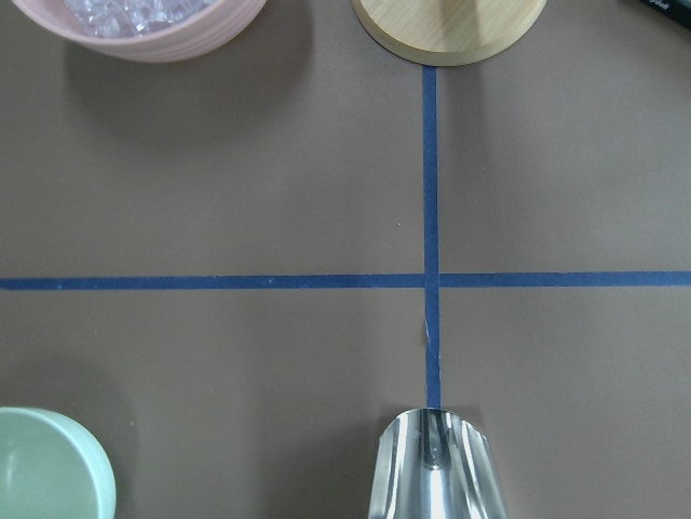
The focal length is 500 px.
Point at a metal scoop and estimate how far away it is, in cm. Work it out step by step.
Location: (435, 473)
Edges: (376, 463), (491, 463)
Apparent size = 491 - 376 = 115 px
Physical size ≈ 7.8 cm
Distance from the camera = focal length * physical size / apparent size = 500 * 7.8 / 115 = 33.9 cm
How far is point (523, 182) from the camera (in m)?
0.357
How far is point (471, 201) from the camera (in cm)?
36.1
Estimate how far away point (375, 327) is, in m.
0.363
